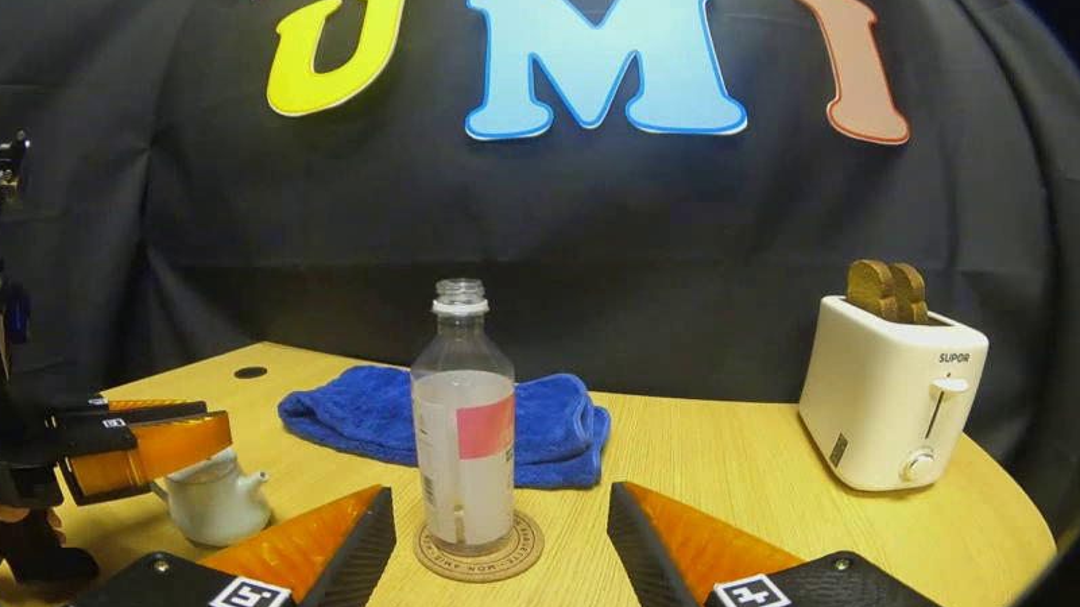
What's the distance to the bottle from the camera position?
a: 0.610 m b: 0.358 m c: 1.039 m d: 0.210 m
d
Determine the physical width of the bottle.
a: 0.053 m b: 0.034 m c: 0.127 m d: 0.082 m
a
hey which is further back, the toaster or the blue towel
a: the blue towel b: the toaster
a
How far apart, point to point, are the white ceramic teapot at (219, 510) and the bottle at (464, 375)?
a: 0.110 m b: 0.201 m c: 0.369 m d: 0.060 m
b
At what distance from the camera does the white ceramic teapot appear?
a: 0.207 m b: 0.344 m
a
